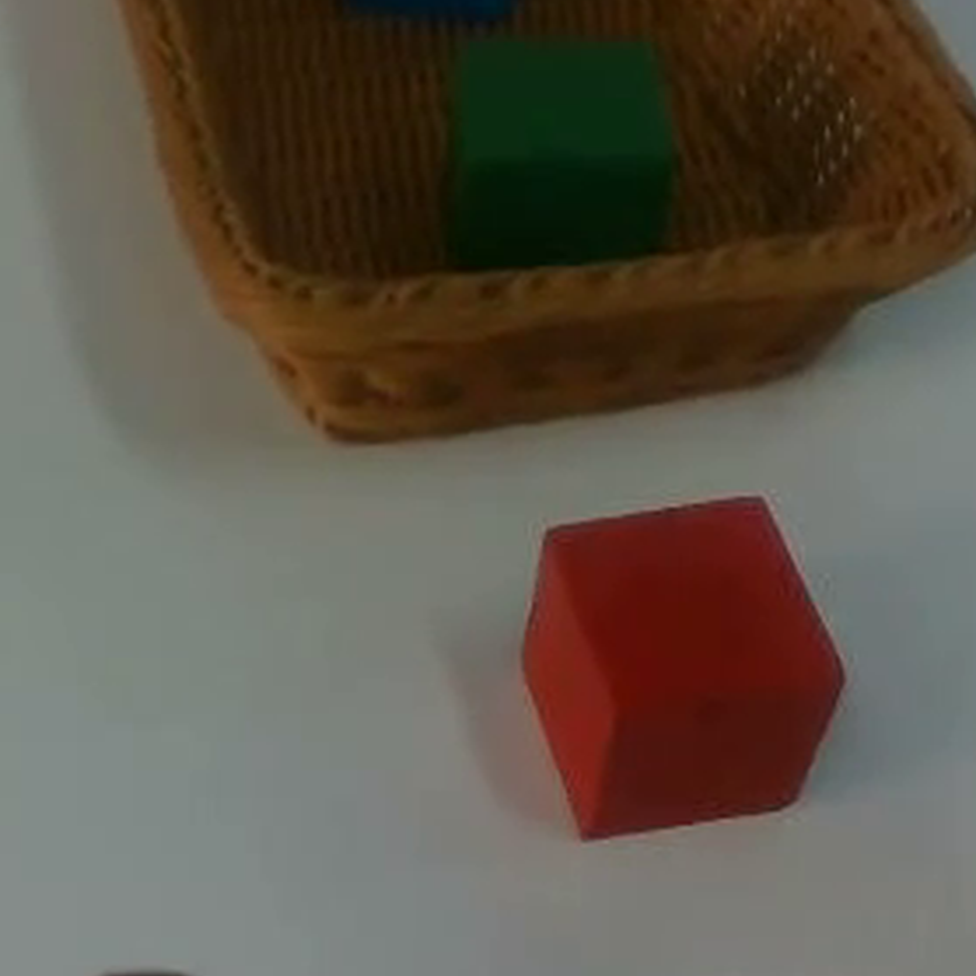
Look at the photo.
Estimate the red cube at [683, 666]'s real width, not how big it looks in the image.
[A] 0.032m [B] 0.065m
[B]
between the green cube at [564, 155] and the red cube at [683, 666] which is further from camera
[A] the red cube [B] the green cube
[B]
